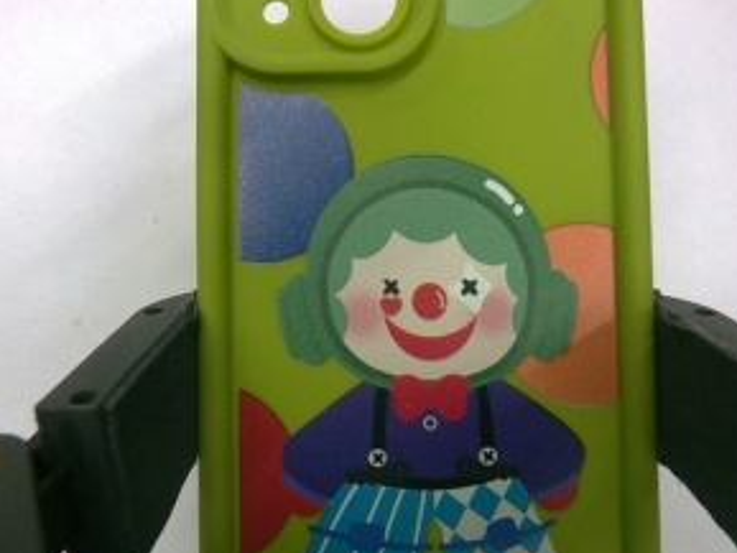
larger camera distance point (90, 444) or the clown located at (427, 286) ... The clown located at (427, 286)
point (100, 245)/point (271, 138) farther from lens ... Point (100, 245)
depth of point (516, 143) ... 3.3 inches
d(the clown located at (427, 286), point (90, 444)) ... 1.9 inches
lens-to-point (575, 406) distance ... 3.3 inches
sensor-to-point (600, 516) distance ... 3.3 inches
